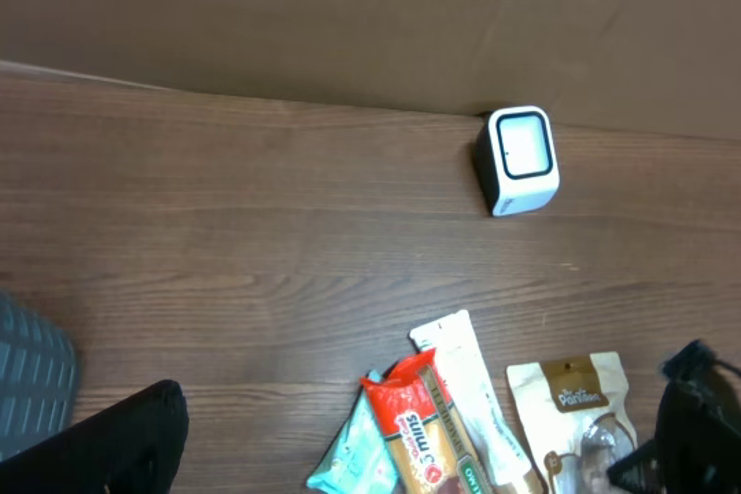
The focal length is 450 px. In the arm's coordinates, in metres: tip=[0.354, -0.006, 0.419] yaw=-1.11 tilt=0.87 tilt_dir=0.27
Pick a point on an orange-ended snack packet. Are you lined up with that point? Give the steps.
Orange-ended snack packet: at (410, 400)
Spot straight below the gripper: (326, 424)
Gap right in the picture ~ 0.082 m
Gap up in the picture ~ 0.024 m
Picture right, in the arm's axes = (cos(yaw), sin(yaw)) = (cos(-1.11), sin(-1.11)) = (0.445, -0.896)
Picture up, in the arm's axes = (-sin(yaw), cos(yaw)) = (0.896, 0.445)
Move = gap right * picture right + gap up * picture up = 0.082 * (0.445, -0.896) + 0.024 * (0.896, 0.445) = (0.058, -0.063) m
Goal = tip + move = (0.354, -0.006) + (0.058, -0.063) = (0.412, -0.069) m
Length of the move = sqrt(0.058**2 + (-0.063)**2) = 0.086 m
Lined up (within 0.02 m)? 0.086 >= 0.02, so no
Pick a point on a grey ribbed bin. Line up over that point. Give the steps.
Grey ribbed bin: at (26, 372)
Spot straight below the gripper: (326, 424)
Gap right in the picture ~ -0.245 m
Gap up in the picture ~ 0.035 m
Picture right, in the arm's axes = (cos(yaw), sin(yaw)) = (cos(-1.11), sin(-1.11)) = (0.445, -0.896)
Picture up, in the arm's axes = (-sin(yaw), cos(yaw)) = (0.896, 0.445)
Move = gap right * picture right + gap up * picture up = -0.245 * (0.445, -0.896) + 0.035 * (0.896, 0.445) = (-0.078, 0.235) m
Goal = tip + move = (0.354, -0.006) + (-0.078, 0.235) = (0.276, 0.229) m
Length of the move = sqrt((-0.078)**2 + 0.235**2) = 0.248 m
Lined up before moving (within 0.02 m)? 0.248 >= 0.02, so no
